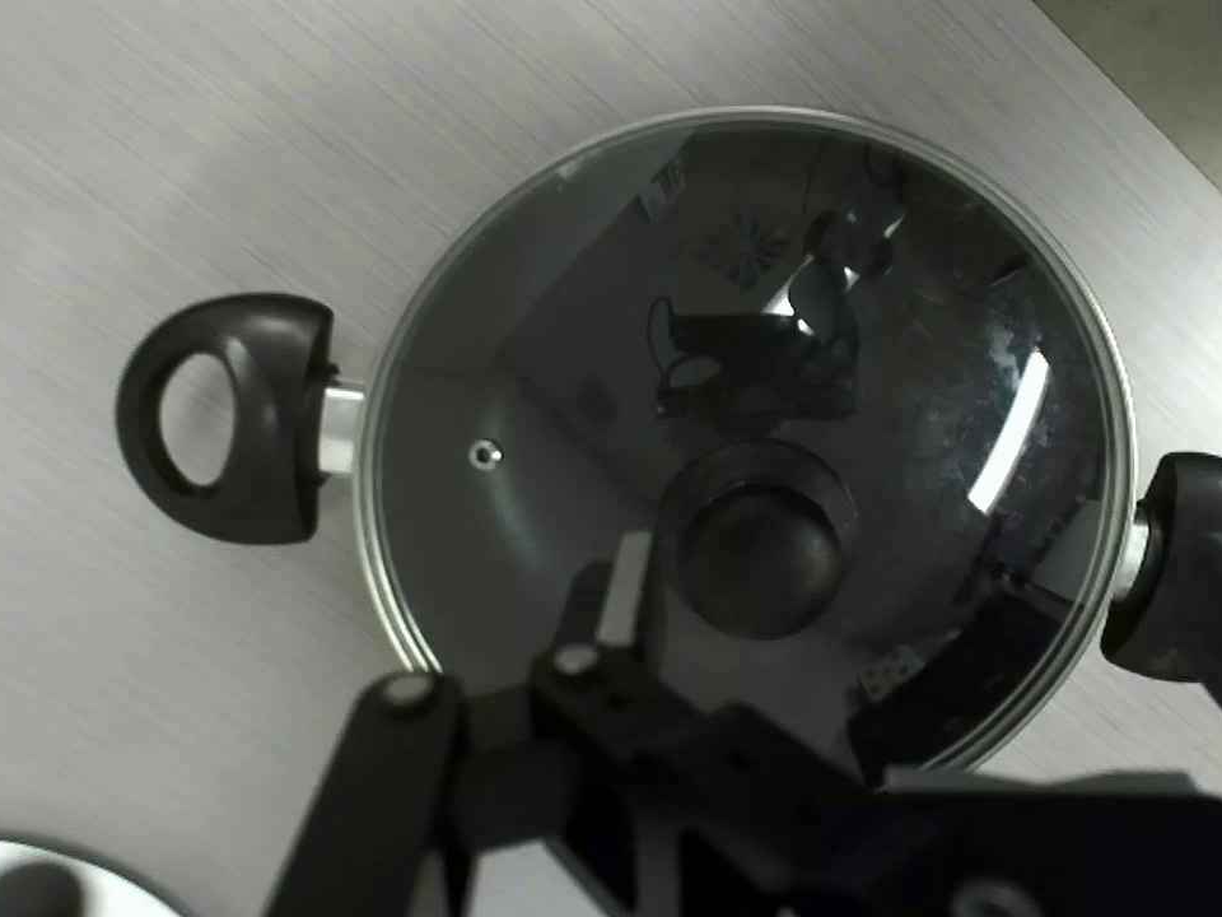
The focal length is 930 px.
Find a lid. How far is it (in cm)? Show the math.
Location: (775, 316)
Edge pixels: (389, 346), (1127, 507)
Apparent span = sqrt((1127 - 389)^2 + (507 - 346)^2) = 755 px
Actual span ≈ 23.5 cm
Distance from the camera = focal length * actual span / apparent span = 930 * 23.5 / 755 = 28.9 cm
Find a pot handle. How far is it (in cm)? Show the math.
Location: (261, 333)
Edge pixels: (209, 536), (235, 295)
Apparent span = sqrt((235 - 209)^2 + (536 - 295)^2) = 242 px
Actual span ≈ 7.8 cm
Distance from the camera = focal length * actual span / apparent span = 930 * 7.8 / 242 = 30.0 cm
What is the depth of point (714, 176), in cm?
28.5
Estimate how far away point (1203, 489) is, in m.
0.31
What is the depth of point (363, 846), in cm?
8.5
